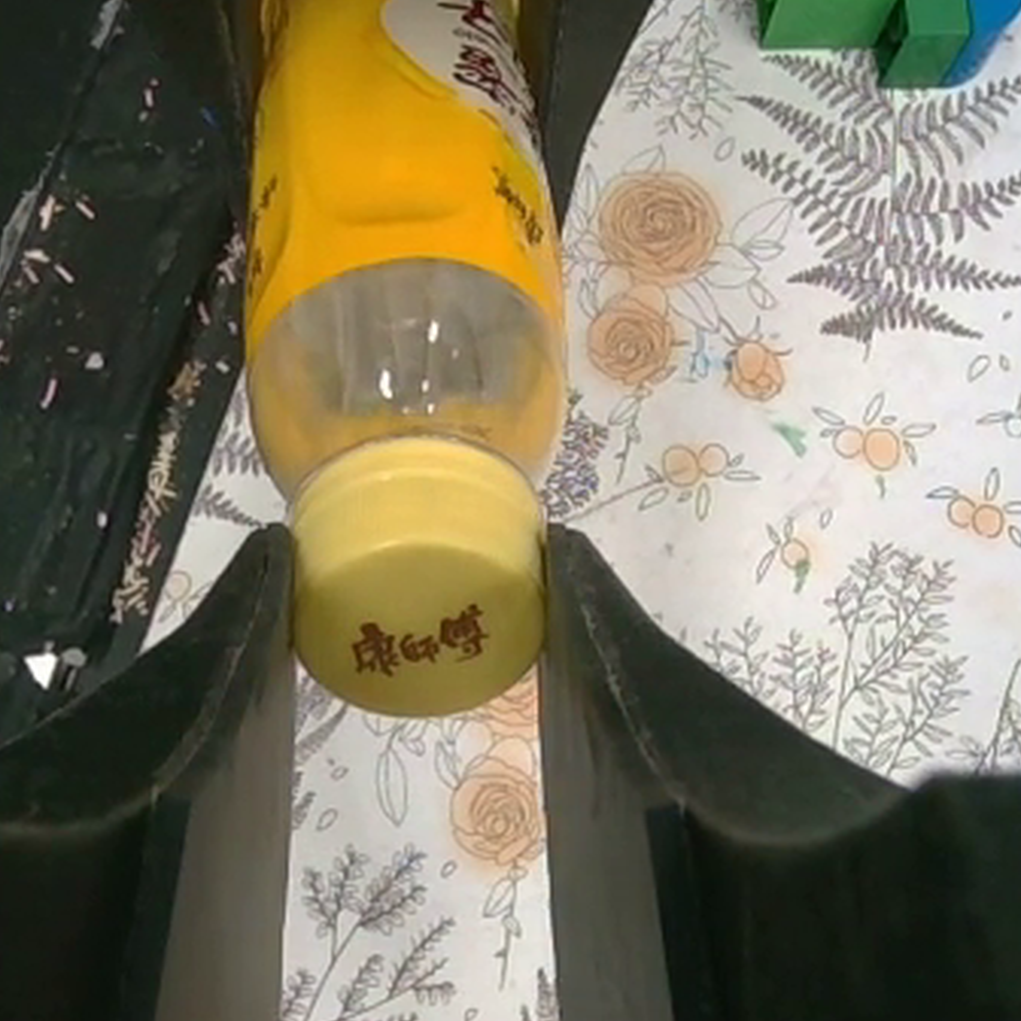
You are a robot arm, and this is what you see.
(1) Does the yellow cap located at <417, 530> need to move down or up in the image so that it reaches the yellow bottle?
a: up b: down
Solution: a: up
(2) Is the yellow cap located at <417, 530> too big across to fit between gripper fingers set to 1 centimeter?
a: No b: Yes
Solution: b: Yes
